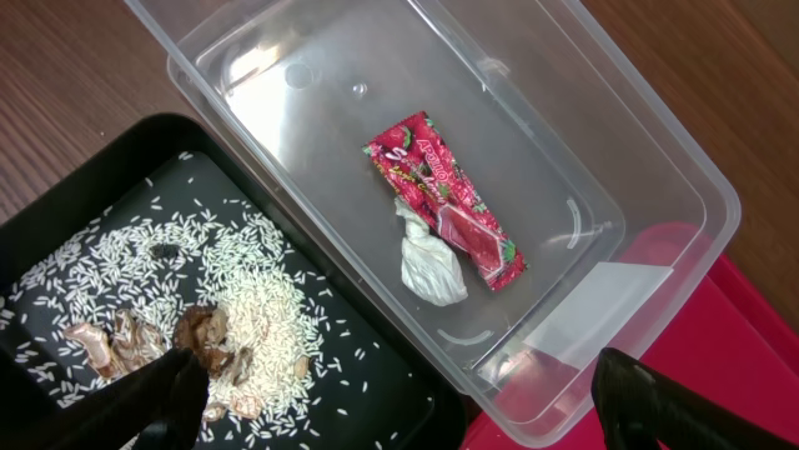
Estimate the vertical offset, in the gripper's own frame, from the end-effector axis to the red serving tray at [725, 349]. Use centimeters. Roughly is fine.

16 cm down

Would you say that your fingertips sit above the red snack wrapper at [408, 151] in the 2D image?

no

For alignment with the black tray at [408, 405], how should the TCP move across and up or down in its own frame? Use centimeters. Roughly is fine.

1 cm right / 16 cm down

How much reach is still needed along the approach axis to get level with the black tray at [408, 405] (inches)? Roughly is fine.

5 in

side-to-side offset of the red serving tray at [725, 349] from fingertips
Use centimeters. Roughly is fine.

26 cm right

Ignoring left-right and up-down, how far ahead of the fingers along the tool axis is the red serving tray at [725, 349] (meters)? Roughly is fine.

0.18 m

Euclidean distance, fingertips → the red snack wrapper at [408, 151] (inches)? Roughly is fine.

8 in

